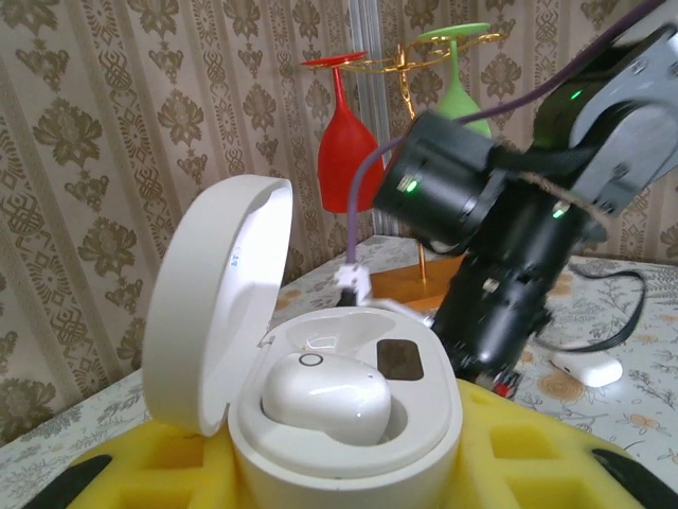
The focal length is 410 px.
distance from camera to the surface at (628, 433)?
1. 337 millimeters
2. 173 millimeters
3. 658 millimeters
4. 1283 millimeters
1
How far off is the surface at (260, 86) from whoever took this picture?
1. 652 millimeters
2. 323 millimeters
1
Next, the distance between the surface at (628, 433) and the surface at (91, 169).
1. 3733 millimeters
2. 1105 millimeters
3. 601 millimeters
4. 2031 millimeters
3
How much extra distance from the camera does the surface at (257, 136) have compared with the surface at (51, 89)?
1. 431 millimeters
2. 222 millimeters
2
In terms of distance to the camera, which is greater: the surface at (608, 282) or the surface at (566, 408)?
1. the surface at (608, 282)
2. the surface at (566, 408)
1
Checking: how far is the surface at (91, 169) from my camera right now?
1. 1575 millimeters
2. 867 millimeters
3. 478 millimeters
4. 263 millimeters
3
